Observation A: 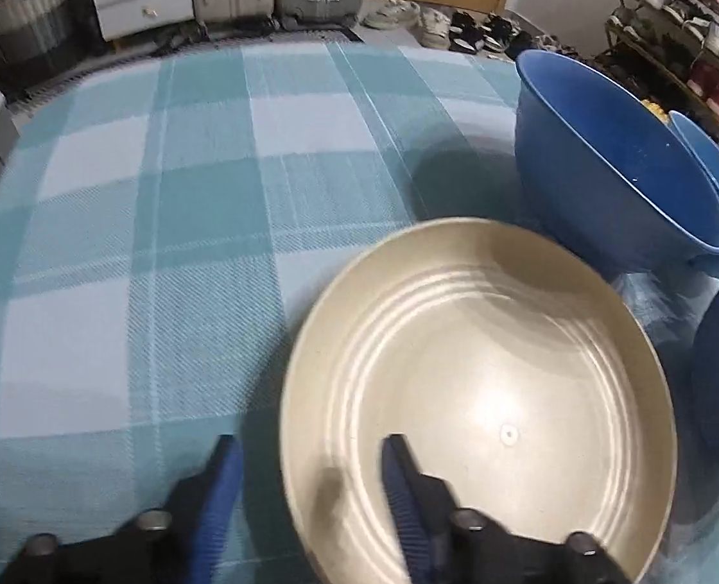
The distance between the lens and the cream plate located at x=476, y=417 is 16.2 cm.
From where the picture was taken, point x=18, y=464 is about 11.1 cm away.
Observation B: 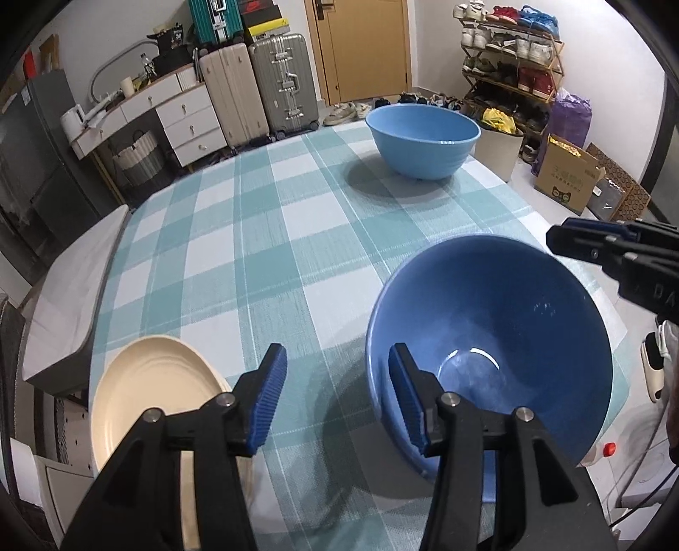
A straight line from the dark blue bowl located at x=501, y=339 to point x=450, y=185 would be 25.4 cm long.
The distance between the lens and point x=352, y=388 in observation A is 15.2 cm.
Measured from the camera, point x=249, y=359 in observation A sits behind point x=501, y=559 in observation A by 10.0 cm.
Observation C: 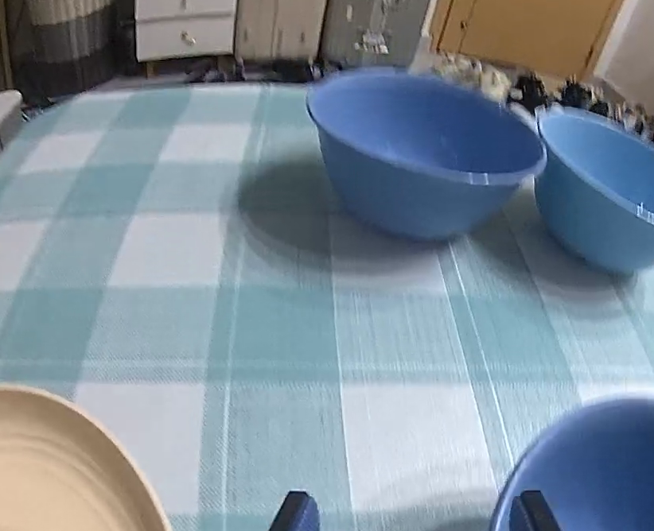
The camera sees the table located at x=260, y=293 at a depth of 30.7 cm.
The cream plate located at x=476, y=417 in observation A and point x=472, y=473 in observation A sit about 2.5 cm from each other.
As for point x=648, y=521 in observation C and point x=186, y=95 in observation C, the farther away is point x=186, y=95 in observation C.
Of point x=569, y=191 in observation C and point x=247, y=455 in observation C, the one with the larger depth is point x=569, y=191 in observation C.
